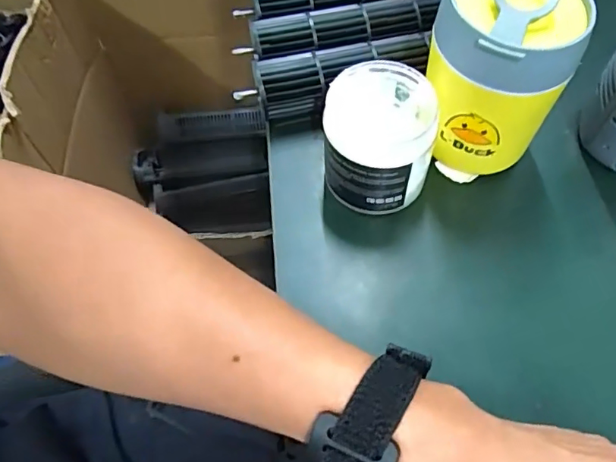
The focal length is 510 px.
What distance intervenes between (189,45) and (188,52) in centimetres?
1.7

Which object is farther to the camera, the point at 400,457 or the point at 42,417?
the point at 42,417

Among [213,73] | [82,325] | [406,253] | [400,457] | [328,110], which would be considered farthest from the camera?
[213,73]

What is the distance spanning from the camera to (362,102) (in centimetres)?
34.3

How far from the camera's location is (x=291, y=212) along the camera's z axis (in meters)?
0.378

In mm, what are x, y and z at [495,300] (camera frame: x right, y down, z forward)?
(133, 49, 356)

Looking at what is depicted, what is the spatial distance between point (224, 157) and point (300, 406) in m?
0.997

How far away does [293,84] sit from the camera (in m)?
0.385

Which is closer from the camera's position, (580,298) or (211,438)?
(580,298)

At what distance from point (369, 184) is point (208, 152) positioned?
89.8cm

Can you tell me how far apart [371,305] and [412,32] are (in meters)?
0.225

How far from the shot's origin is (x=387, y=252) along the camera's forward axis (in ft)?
1.198

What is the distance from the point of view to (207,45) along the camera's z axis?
103.5 centimetres

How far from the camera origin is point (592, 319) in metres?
0.340

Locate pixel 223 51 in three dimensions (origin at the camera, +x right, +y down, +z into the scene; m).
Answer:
(-0.168, -0.364, 1.046)

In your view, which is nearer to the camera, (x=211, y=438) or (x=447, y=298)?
(x=447, y=298)

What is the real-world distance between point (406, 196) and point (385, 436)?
0.185 meters

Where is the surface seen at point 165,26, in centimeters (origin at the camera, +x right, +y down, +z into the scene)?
(-26.6, -38.9, 99.2)

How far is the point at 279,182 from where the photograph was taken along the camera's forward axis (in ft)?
1.282

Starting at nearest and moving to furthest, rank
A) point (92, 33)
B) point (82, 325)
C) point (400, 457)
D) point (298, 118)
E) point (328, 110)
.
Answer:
point (400, 457), point (82, 325), point (328, 110), point (298, 118), point (92, 33)

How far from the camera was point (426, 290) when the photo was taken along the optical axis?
1.172 feet

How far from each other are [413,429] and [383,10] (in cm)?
34.2

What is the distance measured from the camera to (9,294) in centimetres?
24.0
